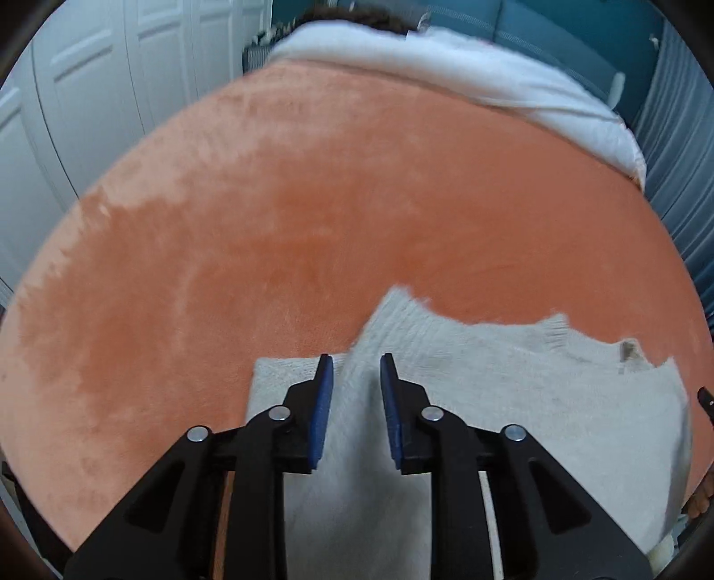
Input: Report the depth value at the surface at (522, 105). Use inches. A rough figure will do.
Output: About 24 inches
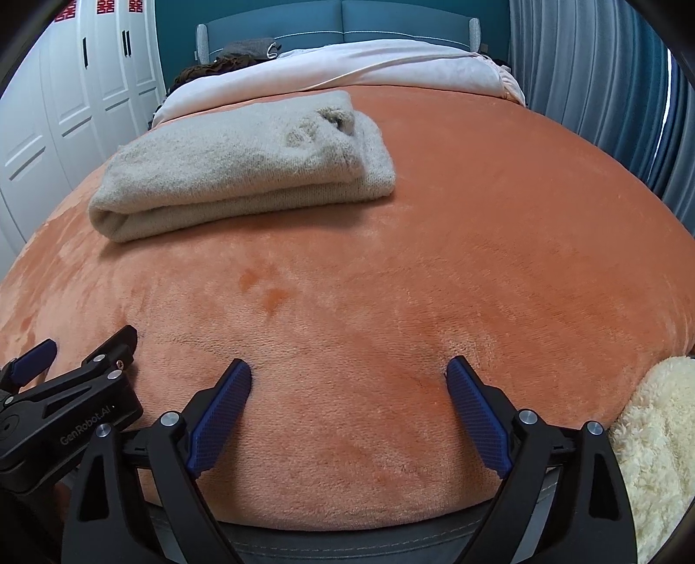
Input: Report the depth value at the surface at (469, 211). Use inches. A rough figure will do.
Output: About 7 inches
